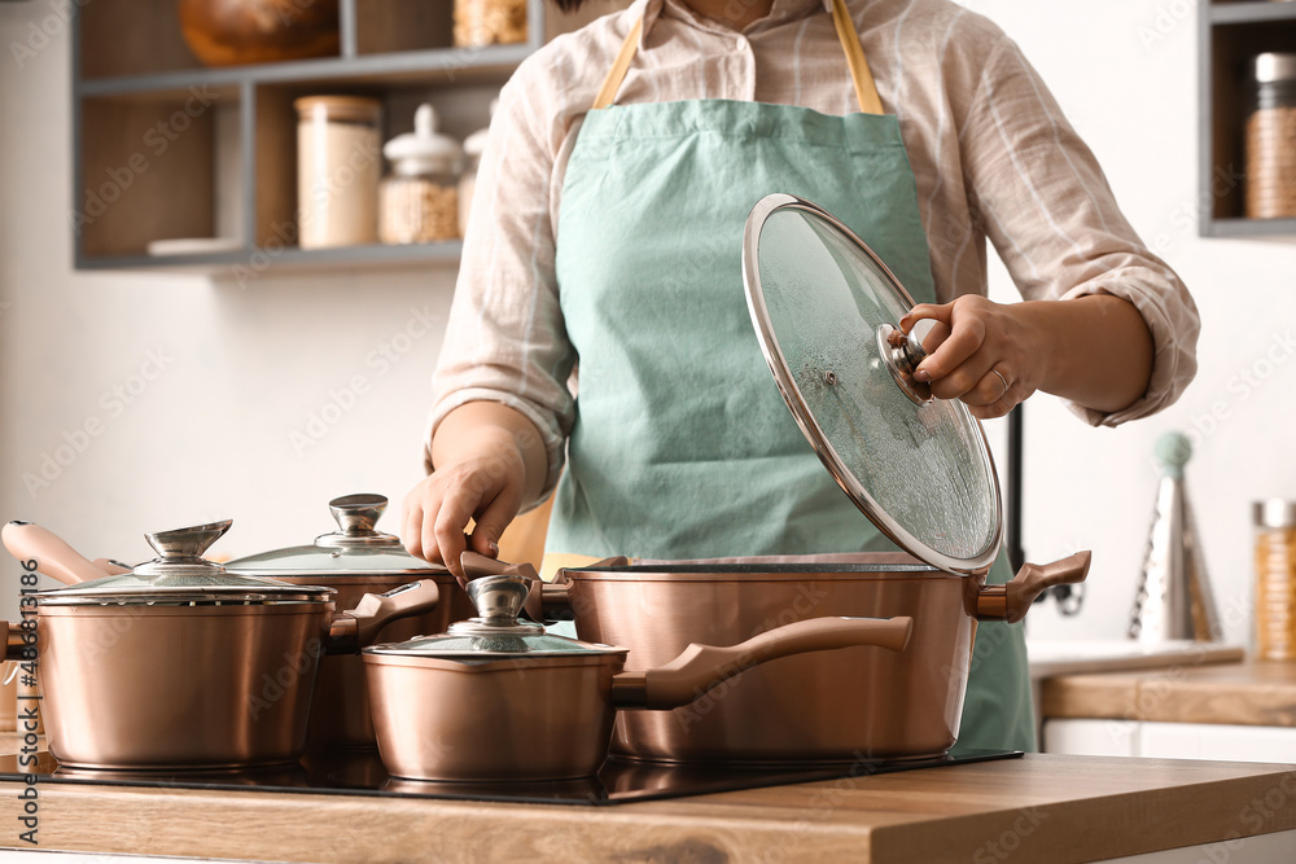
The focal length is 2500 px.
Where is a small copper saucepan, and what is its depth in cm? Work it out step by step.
Pixel: (550, 688)
Edge pixels: (375, 715), (907, 634)
Apparent size = √((907 − 375)² + (715 − 634)²) = 538 px
Actual size ≈ 29.5 cm
Distance = focal length × actual size ÷ apparent size = 2500 × 29.5 ÷ 538 = 137.1 cm
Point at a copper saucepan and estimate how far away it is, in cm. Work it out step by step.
Pixel: (796, 687)
Edge pixels: (464, 562), (1081, 578)
Apparent size = √((1081 − 464)² + (578 − 562)²) = 617 px
Actual size ≈ 35.5 cm
Distance = focal length × actual size ÷ apparent size = 2500 × 35.5 ÷ 617 = 143.8 cm
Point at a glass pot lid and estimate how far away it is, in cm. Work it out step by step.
Pixel: (867, 386)
Edge pixels: (758, 202), (976, 570)
Apparent size = √((976 − 758)² + (570 − 202)²) = 428 px
Actual size ≈ 25.6 cm
Distance = focal length × actual size ÷ apparent size = 2500 × 25.6 ÷ 428 = 149.5 cm
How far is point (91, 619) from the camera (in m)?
1.405
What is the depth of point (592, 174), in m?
1.922
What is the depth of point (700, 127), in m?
1.899
